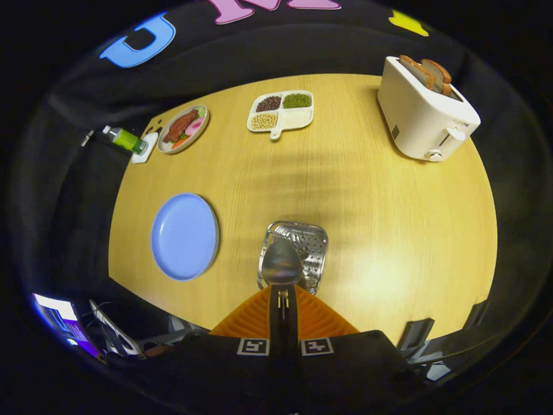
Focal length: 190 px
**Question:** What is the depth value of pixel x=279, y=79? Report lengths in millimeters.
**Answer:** Around 487 millimeters.

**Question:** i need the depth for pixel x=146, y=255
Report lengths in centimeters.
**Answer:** Roughly 42.3 centimeters from the viewpoint.

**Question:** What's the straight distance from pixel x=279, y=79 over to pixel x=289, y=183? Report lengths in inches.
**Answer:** The distance is about 18.1 inches.

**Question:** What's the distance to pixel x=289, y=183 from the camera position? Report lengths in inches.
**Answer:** Somewhere near 13.7 inches.

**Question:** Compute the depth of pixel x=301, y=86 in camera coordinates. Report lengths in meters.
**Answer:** The depth is 0.443 meters.

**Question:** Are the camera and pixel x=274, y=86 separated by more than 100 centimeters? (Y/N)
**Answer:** N

